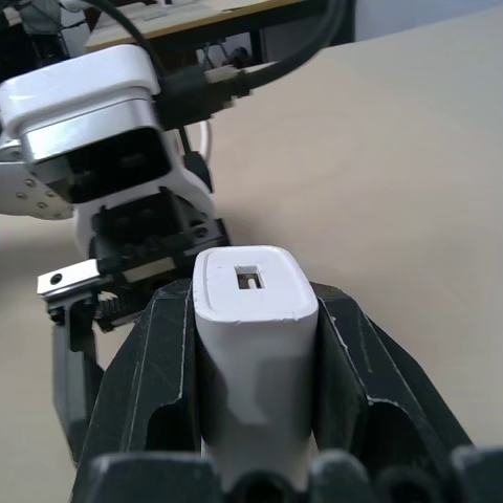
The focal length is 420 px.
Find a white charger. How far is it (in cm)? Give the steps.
Location: (253, 315)
Edges: (201, 367), (313, 366)
Size in pixels = sqrt((313 - 201)^2 + (367 - 366)^2) = 112 px
Actual size: about 2.0 cm
Distance from the camera = focal length * actual size / size in pixels = 420 * 2.0 / 112 = 7.5 cm
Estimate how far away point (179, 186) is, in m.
0.166
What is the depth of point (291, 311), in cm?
7.0
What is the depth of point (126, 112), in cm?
11.6
